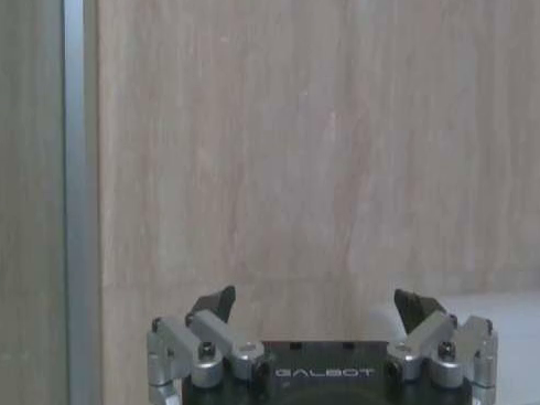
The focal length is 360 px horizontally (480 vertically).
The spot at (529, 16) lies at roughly 57.0cm from the camera.
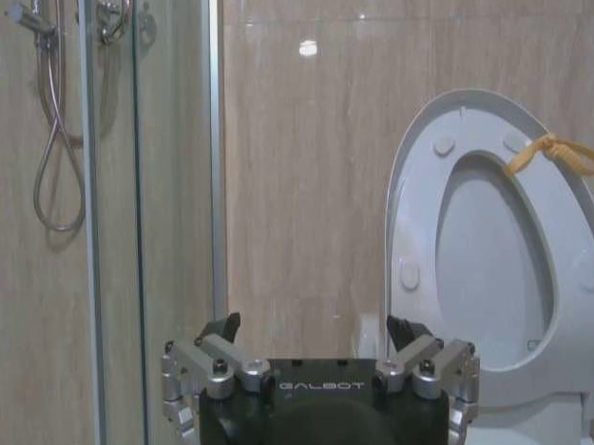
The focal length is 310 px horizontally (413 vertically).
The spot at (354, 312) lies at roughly 85.6cm from the camera.
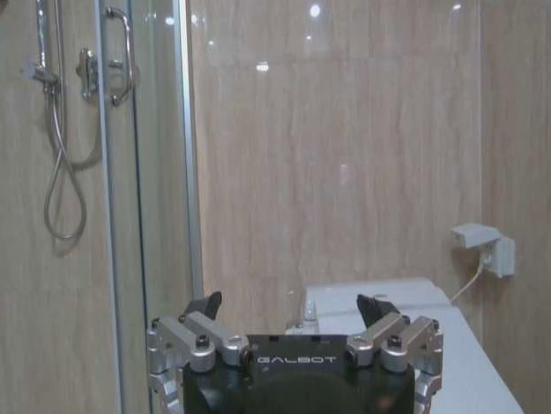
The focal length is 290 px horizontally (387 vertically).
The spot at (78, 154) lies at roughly 102.6cm from the camera.
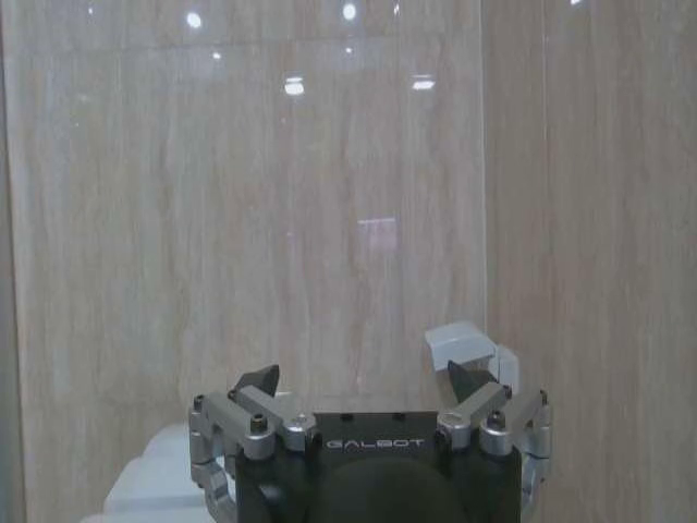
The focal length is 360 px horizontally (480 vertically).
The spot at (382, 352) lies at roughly 75.9cm from the camera.
